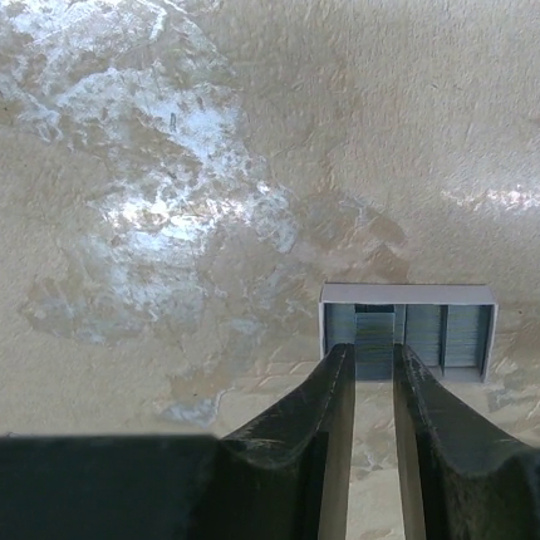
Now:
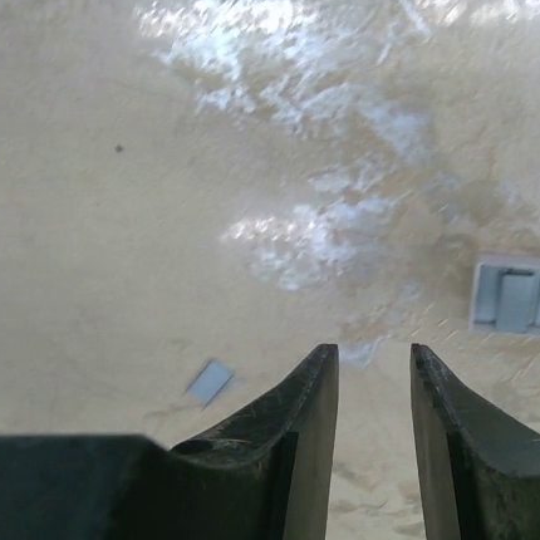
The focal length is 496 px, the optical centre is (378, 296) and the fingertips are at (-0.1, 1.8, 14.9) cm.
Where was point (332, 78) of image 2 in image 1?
[91, 61]
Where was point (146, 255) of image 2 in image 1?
out of view
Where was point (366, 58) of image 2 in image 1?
[134, 31]
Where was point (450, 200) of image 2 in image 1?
[281, 220]
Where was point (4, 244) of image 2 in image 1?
out of view
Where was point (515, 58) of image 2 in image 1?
[341, 28]
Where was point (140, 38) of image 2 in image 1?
out of view
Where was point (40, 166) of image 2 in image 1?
out of view
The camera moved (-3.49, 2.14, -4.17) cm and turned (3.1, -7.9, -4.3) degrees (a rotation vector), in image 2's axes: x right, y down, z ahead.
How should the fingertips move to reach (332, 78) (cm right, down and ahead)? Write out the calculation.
Same point in image 1: (91, 61)
Lens distortion: small
With the camera's turn undone = (91, 61) rotated by (-3.1, 7.9, 4.3) degrees = (197, 90)
Parallax in x = 197 - 332 = -135 px
Pixels from centre = 197 - 378 = -181 px
Depth = (focal length × move right - pixels from centre × move ahead) / parallax = (496 × (-3.49) - (-181) × (-4.17)) / (-135) = (-1731.04 - 754.77) / (-135) = -2485.81 / (-135) = 18.4 cm
Right of the camera = (x - centre x) × depth / focal length = (332 - 378) × 18.4 / 496 = -1.7 cm
Down from the camera = (y - centre y) × depth / focal length = (78 - 296) × 18.4 / 496 = -8.1 cm
Offset = (right, down, depth) - fingertips = (-1.7, -8.1, 18.4) - (-0.1, 1.8, 14.9) = (-1.6, -9.9, 3.5) cm
Between the fingers? no
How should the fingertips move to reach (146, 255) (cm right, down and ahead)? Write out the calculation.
Same point in image 1: out of view, so can't triangulate
Depth ≈ 22.1 cm
Right of the camera = (x - centre x) × depth / focal length = (146 - 378) × 22.1 / 496 = -10.3 cm
Down from the camera = (y - centre y) × depth / focal length = (255 - 296) × 22.1 / 496 = -1.8 cm
Offset = (right, down, depth) - fingertips = (-10.3, -1.8, 22.1) - (-0.1, 1.8, 14.9) = (-10.2, -3.6, 7.2) cm
Between the fingers? no
